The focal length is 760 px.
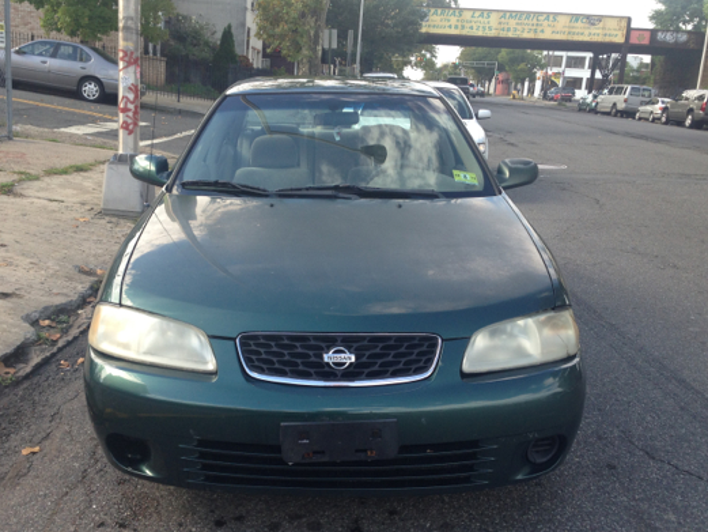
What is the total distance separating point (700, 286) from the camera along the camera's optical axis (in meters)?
6.22

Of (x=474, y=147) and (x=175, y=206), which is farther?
(x=474, y=147)

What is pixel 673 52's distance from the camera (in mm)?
60973

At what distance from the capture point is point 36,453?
3197 mm

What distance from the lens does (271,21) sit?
3441cm

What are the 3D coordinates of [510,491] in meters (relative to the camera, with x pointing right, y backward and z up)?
(0.61, -2.96, -0.88)

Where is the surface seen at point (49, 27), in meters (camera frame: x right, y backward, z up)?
(-8.88, -21.98, 6.93)

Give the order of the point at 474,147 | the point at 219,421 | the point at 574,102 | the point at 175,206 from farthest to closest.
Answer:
the point at 574,102
the point at 474,147
the point at 175,206
the point at 219,421

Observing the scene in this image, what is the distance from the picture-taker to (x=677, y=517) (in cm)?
283

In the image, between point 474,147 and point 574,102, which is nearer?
point 474,147

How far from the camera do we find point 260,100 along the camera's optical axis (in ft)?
13.7

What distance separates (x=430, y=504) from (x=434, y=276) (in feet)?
2.86

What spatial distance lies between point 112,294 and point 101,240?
4258 mm

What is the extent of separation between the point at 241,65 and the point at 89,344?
3081cm

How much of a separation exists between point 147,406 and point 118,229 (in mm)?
5142

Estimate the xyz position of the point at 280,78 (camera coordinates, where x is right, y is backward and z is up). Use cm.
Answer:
(-47, -482, 119)

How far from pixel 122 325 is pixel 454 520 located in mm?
1387

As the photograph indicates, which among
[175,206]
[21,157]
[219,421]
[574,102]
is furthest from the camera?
[574,102]

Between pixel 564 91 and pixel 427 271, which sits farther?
pixel 564 91

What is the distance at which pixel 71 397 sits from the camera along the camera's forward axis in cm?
377

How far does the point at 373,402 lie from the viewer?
7.85ft

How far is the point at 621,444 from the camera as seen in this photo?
3.42m

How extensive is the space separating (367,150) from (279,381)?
5.73ft
